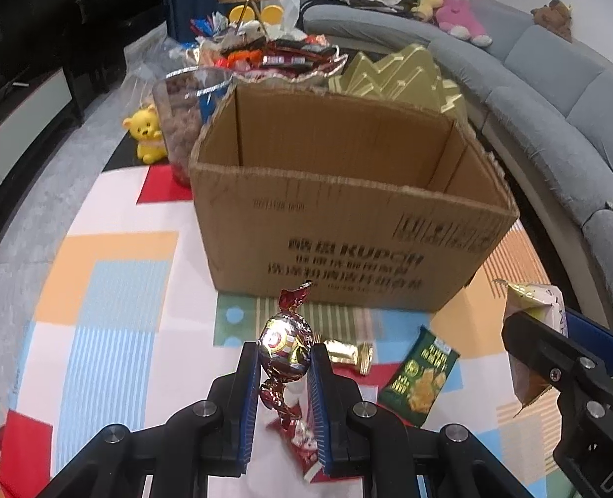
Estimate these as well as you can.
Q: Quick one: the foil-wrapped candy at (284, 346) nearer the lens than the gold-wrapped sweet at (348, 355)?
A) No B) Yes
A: B) Yes
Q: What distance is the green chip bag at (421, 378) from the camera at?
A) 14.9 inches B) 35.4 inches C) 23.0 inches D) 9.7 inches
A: D) 9.7 inches
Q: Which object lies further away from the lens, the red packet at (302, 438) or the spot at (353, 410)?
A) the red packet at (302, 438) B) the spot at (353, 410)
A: A) the red packet at (302, 438)
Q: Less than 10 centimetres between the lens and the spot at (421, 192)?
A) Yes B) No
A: B) No
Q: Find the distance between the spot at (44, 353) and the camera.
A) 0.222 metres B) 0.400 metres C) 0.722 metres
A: A) 0.222 metres
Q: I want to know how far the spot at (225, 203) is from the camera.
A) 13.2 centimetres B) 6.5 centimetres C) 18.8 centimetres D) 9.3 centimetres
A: C) 18.8 centimetres
